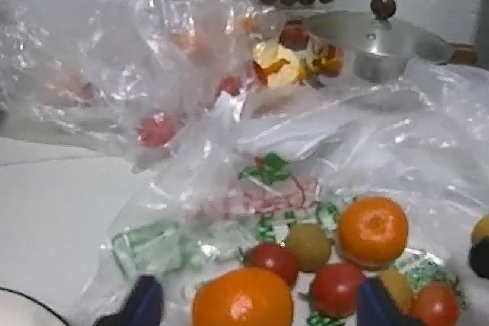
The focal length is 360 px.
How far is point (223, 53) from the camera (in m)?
0.293
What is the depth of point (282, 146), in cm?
21.6
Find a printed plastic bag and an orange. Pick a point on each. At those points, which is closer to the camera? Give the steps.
Printed plastic bag: pixel (99, 24), depth ≈ 23.1 cm
Orange: pixel (241, 313), depth ≈ 13.9 cm
Depths: 13.9 < 23.1
Closer: orange
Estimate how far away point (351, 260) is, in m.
0.204
